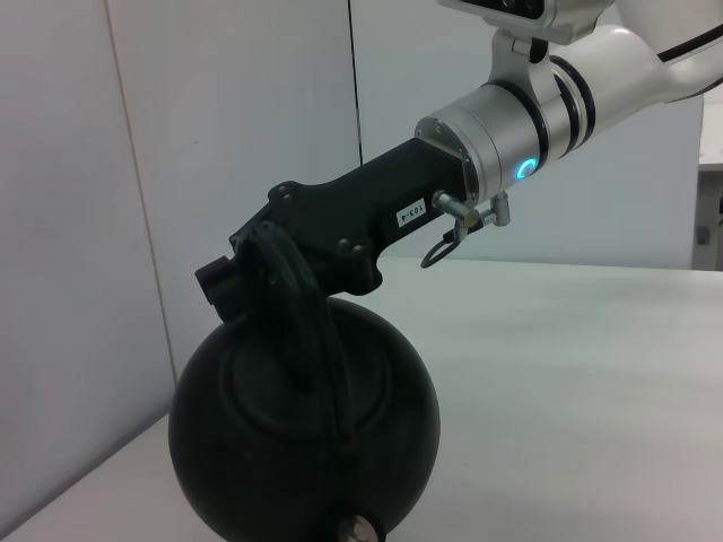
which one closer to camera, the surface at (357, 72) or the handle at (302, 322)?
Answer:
The handle at (302, 322).
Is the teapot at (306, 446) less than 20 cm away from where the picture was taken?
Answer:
Nope.
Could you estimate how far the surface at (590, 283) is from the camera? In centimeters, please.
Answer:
78.0 cm.
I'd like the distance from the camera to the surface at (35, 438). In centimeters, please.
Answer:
47.6 cm.
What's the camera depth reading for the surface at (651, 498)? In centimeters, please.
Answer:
42.4 cm.
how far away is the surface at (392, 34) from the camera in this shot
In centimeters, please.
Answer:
84.7 cm.
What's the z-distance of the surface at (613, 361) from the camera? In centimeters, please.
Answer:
59.6 cm.
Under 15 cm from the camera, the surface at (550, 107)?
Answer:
Nope.
